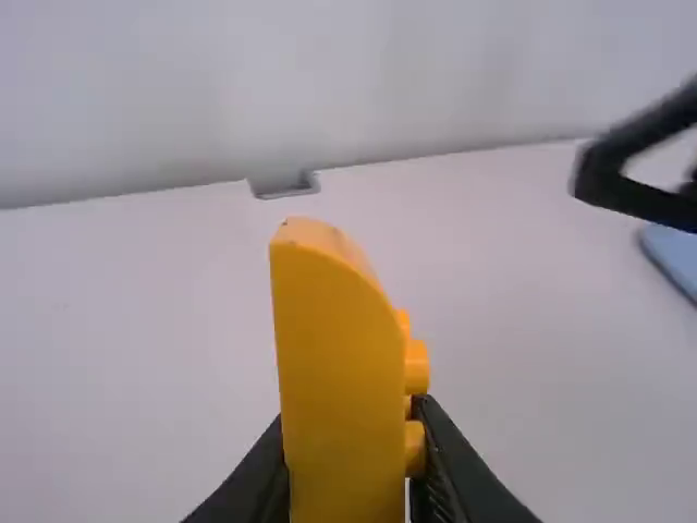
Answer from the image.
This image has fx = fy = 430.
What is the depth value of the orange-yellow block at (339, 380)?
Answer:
The depth is 66mm.
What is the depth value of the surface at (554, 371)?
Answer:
The depth is 353mm.
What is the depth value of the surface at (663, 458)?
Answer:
The depth is 325mm.
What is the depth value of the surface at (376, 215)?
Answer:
The depth is 424mm.
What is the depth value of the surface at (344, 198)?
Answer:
The depth is 429mm.
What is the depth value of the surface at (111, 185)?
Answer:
The depth is 390mm.
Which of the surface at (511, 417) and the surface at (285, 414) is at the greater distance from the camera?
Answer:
The surface at (511, 417).
